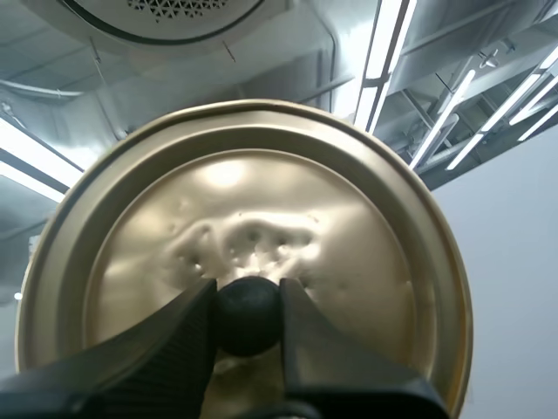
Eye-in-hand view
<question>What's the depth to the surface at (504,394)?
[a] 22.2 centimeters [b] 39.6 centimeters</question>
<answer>[b]</answer>
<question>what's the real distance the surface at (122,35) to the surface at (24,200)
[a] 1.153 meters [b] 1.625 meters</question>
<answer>[b]</answer>
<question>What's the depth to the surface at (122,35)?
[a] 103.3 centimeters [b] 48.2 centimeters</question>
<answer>[a]</answer>
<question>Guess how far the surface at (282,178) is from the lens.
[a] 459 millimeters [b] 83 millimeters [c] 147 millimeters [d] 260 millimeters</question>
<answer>[c]</answer>
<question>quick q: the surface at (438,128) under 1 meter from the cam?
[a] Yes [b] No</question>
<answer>[b]</answer>
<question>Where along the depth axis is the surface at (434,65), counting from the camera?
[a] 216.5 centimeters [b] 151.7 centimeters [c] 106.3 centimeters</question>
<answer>[a]</answer>
